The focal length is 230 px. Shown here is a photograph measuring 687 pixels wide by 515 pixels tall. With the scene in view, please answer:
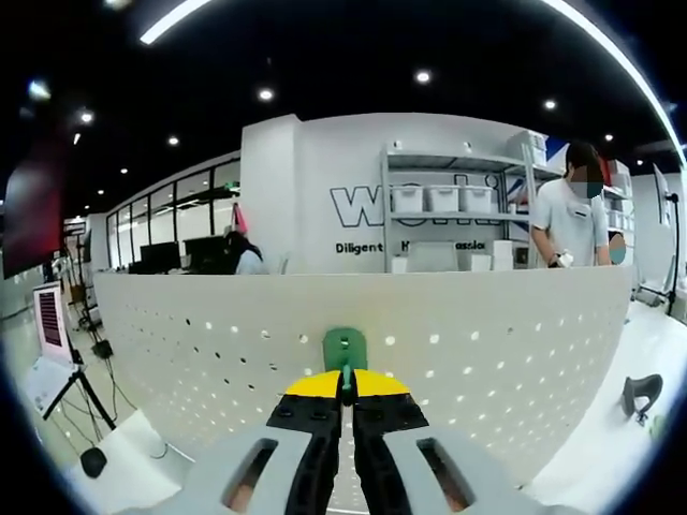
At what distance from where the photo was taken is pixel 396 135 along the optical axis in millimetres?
2286

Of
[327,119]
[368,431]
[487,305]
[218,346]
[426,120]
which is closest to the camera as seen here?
[368,431]

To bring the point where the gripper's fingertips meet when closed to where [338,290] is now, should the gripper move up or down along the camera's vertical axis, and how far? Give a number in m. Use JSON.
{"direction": "up", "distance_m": 0.042}

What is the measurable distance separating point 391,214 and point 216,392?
1.906 meters

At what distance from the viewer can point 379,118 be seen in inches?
89.81

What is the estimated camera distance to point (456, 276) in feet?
0.364

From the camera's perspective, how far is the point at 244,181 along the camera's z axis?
235.2 cm

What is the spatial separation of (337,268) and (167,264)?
6.926 ft

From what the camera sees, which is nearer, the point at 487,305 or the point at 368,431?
the point at 368,431

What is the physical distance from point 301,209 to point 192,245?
215.8 centimetres

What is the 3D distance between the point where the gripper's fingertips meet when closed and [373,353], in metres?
0.006

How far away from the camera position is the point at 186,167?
3.142 meters

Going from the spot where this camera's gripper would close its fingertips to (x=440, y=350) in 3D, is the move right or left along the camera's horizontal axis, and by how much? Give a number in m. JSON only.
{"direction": "right", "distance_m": 0.044}

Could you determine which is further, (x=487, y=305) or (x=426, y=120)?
(x=426, y=120)

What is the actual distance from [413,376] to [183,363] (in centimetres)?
20.1

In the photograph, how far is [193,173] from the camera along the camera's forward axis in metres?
3.154

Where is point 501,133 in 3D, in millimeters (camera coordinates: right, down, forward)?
(2010, -1715, 2064)

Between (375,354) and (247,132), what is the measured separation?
3006 mm

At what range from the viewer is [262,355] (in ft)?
0.453

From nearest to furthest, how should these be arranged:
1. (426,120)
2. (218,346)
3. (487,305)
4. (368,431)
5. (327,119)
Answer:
1. (368,431)
2. (487,305)
3. (218,346)
4. (426,120)
5. (327,119)

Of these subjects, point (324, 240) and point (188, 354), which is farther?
point (324, 240)

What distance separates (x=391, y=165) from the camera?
2105mm

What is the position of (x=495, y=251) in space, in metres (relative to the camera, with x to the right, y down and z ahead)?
(1.402, -0.130, 1.819)

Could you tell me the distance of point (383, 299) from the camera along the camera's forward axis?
0.389 feet

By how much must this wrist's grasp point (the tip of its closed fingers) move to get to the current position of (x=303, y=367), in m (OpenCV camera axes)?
(-0.040, 0.011, 0.007)

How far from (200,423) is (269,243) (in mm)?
2364

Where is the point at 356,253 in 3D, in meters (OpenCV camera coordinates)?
(0.110, -0.130, 2.549)
